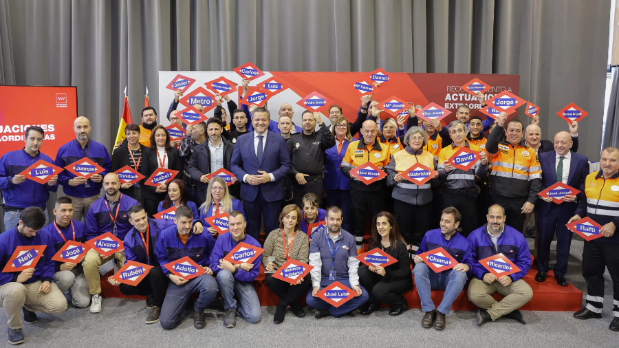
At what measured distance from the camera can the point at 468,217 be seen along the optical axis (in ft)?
14.3

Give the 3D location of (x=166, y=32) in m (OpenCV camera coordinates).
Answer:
(-2.37, -2.35, 7.15)

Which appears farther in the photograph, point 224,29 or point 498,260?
point 224,29

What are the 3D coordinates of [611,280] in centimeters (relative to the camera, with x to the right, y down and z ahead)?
(340, 120, 485)

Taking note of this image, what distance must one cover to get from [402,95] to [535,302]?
3.21 m

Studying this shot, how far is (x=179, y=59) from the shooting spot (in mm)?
7078

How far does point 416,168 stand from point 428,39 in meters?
4.25

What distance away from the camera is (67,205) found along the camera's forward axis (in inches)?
158

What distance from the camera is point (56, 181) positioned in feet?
15.0

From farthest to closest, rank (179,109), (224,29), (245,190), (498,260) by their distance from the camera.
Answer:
(224,29) > (179,109) > (245,190) > (498,260)

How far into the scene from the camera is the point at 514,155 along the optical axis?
4328 mm

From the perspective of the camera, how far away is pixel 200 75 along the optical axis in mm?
5988

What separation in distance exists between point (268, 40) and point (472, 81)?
346 cm

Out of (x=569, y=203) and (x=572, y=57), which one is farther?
(x=572, y=57)

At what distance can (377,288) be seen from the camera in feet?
12.6

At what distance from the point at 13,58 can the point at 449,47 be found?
24.2 ft

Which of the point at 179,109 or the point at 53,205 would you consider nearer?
the point at 179,109

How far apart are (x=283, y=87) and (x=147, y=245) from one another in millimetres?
2990

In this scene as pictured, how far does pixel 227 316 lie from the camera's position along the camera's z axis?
376cm

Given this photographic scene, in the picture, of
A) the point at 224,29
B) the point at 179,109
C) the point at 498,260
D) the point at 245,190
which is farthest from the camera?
the point at 224,29

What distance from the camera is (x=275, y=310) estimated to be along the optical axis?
13.2ft

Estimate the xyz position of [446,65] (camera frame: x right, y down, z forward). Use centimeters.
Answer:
(235, -187, 740)

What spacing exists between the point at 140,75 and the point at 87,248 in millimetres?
3987
